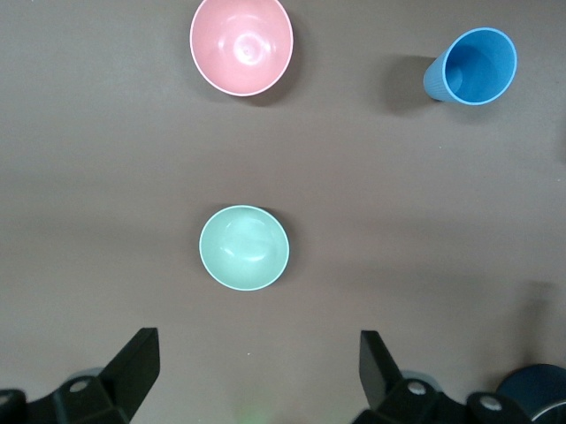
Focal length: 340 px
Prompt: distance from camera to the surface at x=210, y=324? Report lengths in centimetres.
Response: 61.0 cm

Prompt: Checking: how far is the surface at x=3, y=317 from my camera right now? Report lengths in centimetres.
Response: 62.7 cm

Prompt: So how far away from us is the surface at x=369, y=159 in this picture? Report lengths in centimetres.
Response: 52.7 cm

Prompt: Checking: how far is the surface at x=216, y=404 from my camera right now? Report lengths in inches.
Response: 25.6 in

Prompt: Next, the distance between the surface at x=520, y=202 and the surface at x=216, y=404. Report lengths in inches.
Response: 25.2 in

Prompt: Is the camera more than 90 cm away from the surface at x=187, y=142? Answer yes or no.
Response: no

